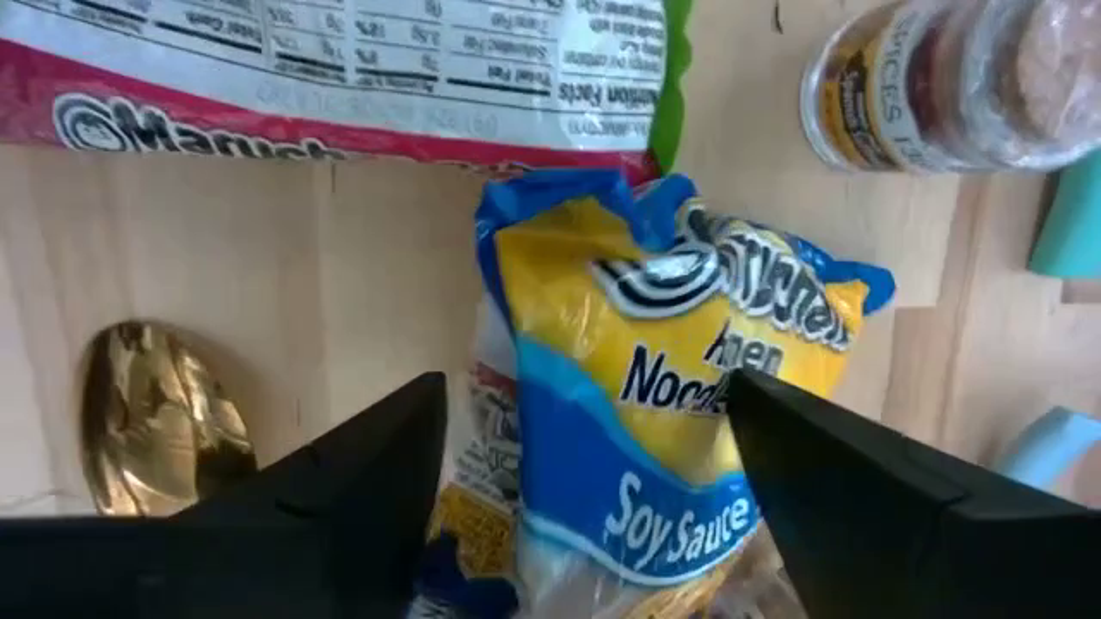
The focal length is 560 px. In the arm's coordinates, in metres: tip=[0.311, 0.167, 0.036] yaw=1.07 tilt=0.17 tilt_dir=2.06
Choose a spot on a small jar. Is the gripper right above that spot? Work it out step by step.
Small jar: at (953, 85)
Spot straight below the gripper: (601, 402)
Offset right in the picture ≈ 0.068 m
Offset up in the picture ≈ 0.060 m
Picture right, in the arm's axes = (cos(yaw), sin(yaw)) = (cos(1.07), sin(1.07)) = (0.480, 0.877)
Picture up, in the arm's axes = (-sin(yaw), cos(yaw)) = (-0.877, 0.480)
Move = offset right * picture right + offset up * picture up = 0.068 * (0.480, 0.877) + 0.060 * (-0.877, 0.480) = (-0.020, 0.088) m
New position = tip + move = (0.311, 0.167) + (-0.020, 0.088) = (0.291, 0.255) m
Distance to move = sqrt((-0.020)^2 + 0.088^2) = 0.090 m
Lined up (within 0.02 m)? 0.090 >= 0.02, so no
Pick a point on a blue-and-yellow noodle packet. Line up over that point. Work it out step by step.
Blue-and-yellow noodle packet: at (656, 293)
Spot straight below the gripper: (601, 402)
Offset right in the picture ≈ 0.006 m
Offset up in the picture ≈ 0.025 m
Picture right, in the arm's axes = (cos(yaw), sin(yaw)) = (cos(1.07), sin(1.07)) = (0.480, 0.877)
Picture up, in the arm's axes = (-sin(yaw), cos(yaw)) = (-0.877, 0.480)
Move = offset right * picture right + offset up * picture up = 0.006 * (0.480, 0.877) + 0.025 * (-0.877, 0.480) = (-0.019, 0.017) m
New position = tip + move = (0.311, 0.167) + (-0.019, 0.017) = (0.292, 0.184) m
Distance to move = sqrt((-0.019)^2 + 0.017^2) = 0.025 m
Lined up already (within 0.02 m)? 0.025 >= 0.02, so no
